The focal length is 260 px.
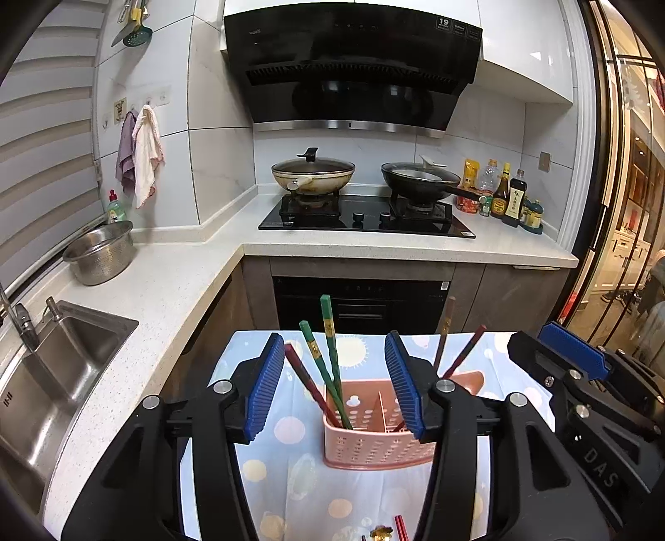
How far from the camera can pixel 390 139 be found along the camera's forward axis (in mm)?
1079

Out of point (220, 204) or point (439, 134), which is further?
point (439, 134)

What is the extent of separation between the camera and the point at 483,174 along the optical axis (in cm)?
108.2

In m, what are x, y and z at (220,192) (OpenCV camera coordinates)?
(-0.407, -0.278, 0.830)

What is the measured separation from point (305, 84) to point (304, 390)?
104.3cm

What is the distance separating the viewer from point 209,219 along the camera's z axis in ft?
2.491

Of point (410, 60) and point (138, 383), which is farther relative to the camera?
point (410, 60)

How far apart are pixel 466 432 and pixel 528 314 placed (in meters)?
1.151

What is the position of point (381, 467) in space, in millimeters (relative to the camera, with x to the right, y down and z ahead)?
(65, 268, 267)

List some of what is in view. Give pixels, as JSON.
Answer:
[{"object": "dotted blue cloth", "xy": [291, 491]}]

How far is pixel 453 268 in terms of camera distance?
2.502 feet

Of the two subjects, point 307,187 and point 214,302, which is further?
point 307,187

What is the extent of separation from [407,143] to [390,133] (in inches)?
3.65

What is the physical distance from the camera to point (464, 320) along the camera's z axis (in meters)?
0.876

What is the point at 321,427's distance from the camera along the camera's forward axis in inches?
12.85

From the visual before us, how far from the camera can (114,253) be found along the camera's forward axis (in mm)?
527

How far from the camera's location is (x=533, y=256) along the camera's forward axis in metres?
0.710

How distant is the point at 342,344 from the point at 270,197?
912mm
